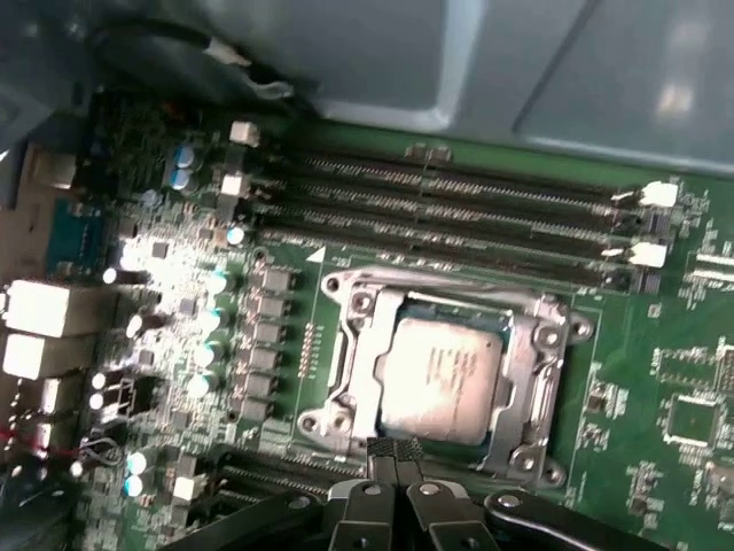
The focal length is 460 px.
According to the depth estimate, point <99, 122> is 187 millimeters from the camera.
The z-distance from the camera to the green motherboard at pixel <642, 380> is 166 millimeters.
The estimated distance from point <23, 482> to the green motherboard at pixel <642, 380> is 247 millimeters.
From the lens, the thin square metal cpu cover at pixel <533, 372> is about 165 millimeters away.
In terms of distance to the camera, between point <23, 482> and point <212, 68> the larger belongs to point <23, 482>.
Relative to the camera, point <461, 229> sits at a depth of 172 millimeters.
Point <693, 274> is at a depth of 164 millimeters.
